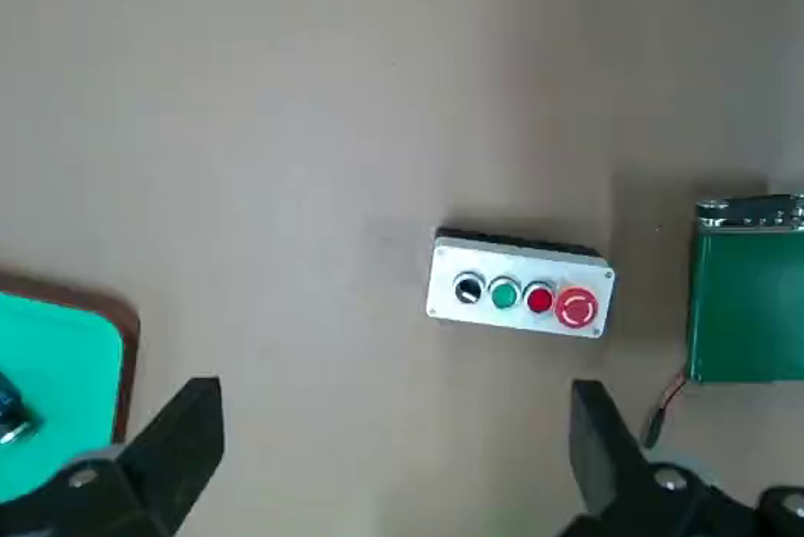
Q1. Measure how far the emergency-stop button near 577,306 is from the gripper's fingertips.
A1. The distance separating the emergency-stop button near 577,306 from the fingertips is 16.2 inches.

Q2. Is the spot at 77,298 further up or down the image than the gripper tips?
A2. In the image, the spot at 77,298 appears further up.

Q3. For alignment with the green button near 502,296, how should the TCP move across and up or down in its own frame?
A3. Aligning the claw with the green button near 502,296 in the gripper's frame takes 2.6 inches right and 3.5 inches down.

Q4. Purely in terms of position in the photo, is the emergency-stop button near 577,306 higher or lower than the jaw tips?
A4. The emergency-stop button near 577,306 is higher in the photo.

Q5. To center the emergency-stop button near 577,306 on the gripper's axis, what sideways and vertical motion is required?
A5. The sideways and vertical offset from the gripper's axis to the emergency-stop button near 577,306 is 5.3 inches right and 3.8 inches down.

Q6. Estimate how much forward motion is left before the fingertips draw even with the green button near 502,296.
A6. In the pointing direction, the distance still to close between the jaws and the green button near 502,296 is 15.1 inches.

